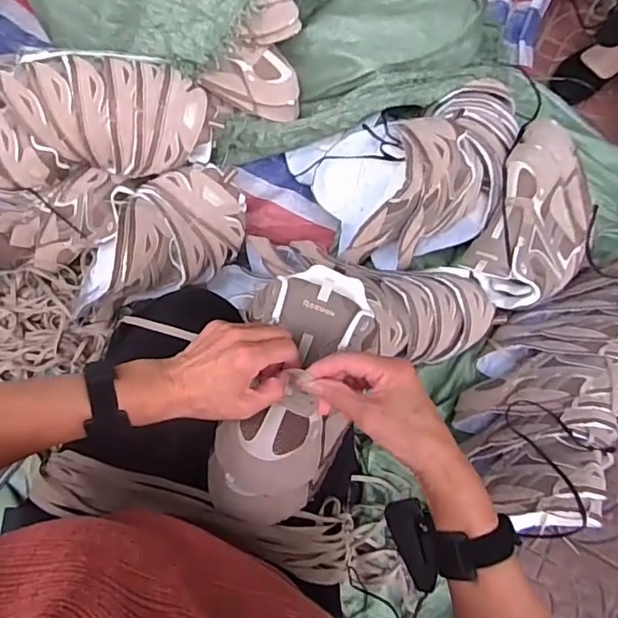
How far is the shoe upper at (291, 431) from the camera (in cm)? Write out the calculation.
Endpoints: (335, 270), (251, 522)
Physical span: about 26.6 cm
Span in pixels = sqrt((335 - 251)^2 + (522 - 270)^2) = 266 px
Focal length: about 520 px
Distance from the camera = focal length * physical span / span in pixels = 520 * 26.6 / 266 = 52.0 cm
